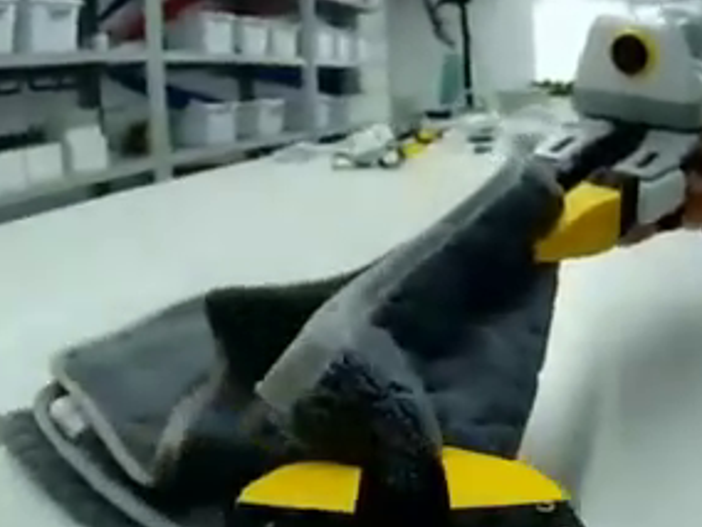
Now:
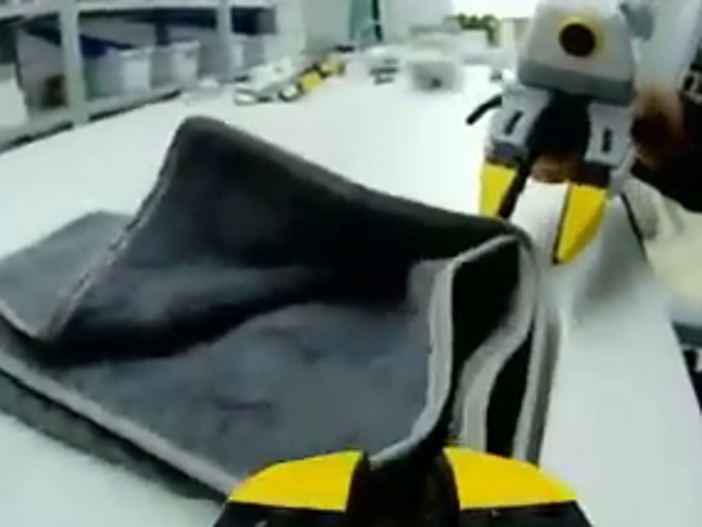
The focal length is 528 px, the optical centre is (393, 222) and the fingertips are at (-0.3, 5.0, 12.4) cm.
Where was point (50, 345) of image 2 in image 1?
[151, 471]
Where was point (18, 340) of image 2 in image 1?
[114, 459]
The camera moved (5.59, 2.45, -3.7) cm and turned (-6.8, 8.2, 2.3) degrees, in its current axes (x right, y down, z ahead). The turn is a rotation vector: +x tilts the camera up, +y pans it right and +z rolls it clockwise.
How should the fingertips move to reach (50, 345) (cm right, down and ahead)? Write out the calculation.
Same point in image 1: (151, 471)
Lens distortion: too large to triangulate
Depth ≈ 20.8 cm
Right of the camera ≈ -16.3 cm
Down from the camera ≈ 5.8 cm
Offset = (right, down, depth) − fingertips = (-16.3, 5.8, 20.8) − (-0.3, 5.0, 12.4) = (-16.0, 0.8, 8.4) cm
If I closed now, would that point be between the fingertips? no
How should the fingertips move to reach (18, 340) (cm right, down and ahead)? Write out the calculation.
Same point in image 1: (114, 459)
Lens distortion: too large to triangulate
Depth ≈ 21.9 cm
Right of the camera ≈ -19.5 cm
Down from the camera ≈ 6.1 cm
Offset = (right, down, depth) − fingertips = (-19.5, 6.1, 21.9) − (-0.3, 5.0, 12.4) = (-19.2, 1.1, 9.5) cm
If I closed now, would that point be between the fingertips? no
